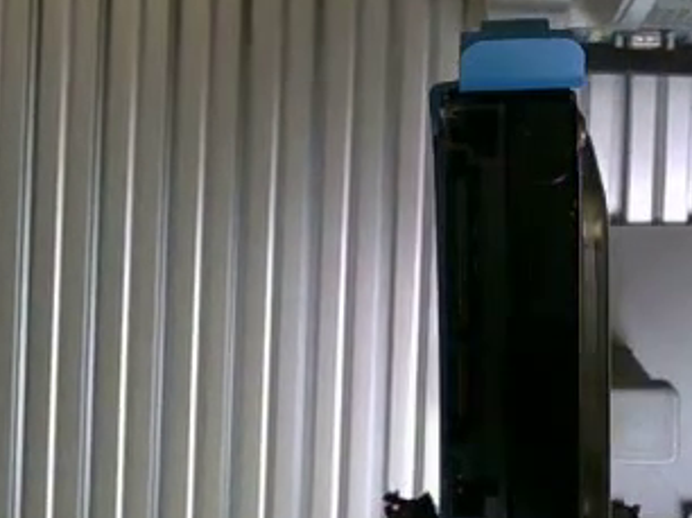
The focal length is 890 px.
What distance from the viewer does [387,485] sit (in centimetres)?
48.2

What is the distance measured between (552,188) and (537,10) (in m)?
0.196

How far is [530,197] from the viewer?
12.0cm

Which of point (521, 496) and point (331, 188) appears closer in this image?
point (521, 496)

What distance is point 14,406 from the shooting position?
518 mm

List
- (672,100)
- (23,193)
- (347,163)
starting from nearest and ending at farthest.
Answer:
1. (672,100)
2. (347,163)
3. (23,193)

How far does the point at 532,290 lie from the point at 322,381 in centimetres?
37.2

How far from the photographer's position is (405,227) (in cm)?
47.0

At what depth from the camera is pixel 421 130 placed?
465 millimetres

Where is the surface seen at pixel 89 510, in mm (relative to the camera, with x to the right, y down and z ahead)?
(-140, 138, 518)

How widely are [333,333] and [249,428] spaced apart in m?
0.070

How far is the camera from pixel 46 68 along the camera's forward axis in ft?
1.640

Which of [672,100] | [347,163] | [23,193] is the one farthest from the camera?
[23,193]

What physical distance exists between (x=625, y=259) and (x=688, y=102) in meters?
0.087

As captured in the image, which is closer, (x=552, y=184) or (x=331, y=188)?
(x=552, y=184)

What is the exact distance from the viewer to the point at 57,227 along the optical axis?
50.5cm

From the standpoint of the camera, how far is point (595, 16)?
354 millimetres

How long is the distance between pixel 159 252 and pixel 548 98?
0.398 meters

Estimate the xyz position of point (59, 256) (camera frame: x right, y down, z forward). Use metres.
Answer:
(-0.156, -0.002, 0.508)

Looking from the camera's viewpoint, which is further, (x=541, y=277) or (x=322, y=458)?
(x=322, y=458)

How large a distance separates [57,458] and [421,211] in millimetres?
244

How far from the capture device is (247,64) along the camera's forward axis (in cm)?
48.1

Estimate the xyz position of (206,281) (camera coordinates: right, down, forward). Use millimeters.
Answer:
(-74, 12, 493)
